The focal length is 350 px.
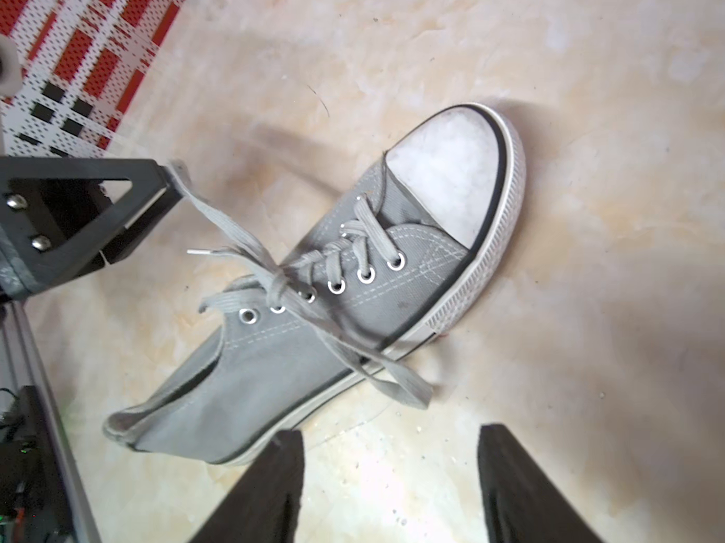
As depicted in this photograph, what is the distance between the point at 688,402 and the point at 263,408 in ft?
0.62

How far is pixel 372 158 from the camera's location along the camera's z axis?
24.2cm

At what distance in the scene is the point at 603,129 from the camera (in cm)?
16.4

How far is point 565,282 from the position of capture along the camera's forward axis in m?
0.16

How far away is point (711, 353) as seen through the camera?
0.412 ft

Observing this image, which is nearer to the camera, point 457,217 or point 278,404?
point 457,217

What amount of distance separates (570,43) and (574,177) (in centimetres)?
7.7

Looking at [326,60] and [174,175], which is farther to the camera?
[326,60]

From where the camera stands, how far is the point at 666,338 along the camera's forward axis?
5.28 inches

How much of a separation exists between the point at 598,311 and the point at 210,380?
0.19 m

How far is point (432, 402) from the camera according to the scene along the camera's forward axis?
181mm

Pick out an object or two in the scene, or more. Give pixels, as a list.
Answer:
- laces (359, 240)

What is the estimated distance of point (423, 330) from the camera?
169mm

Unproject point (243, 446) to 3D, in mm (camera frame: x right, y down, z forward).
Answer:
(-66, 91, 206)

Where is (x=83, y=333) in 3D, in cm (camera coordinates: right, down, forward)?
(-30.6, 6.3, 41.1)

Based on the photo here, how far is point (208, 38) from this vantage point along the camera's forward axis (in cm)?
43.7

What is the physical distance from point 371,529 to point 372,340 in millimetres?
91

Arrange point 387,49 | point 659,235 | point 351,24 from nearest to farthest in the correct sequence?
point 659,235, point 387,49, point 351,24
